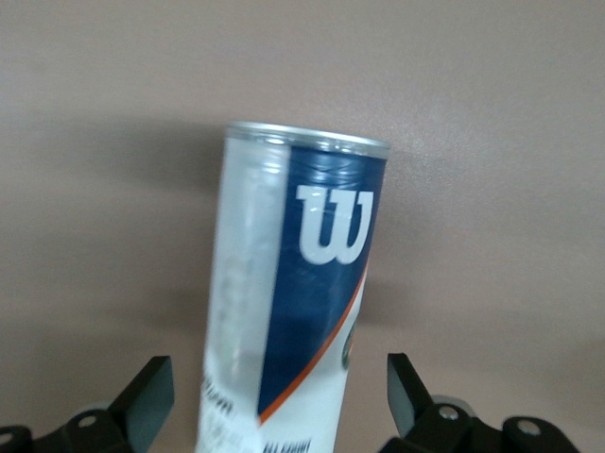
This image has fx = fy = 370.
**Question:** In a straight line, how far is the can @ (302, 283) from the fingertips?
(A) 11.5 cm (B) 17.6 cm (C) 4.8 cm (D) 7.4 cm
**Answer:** C

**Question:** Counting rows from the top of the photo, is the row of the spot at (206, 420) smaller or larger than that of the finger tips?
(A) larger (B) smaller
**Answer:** A

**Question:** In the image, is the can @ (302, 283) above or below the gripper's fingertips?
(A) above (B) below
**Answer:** A

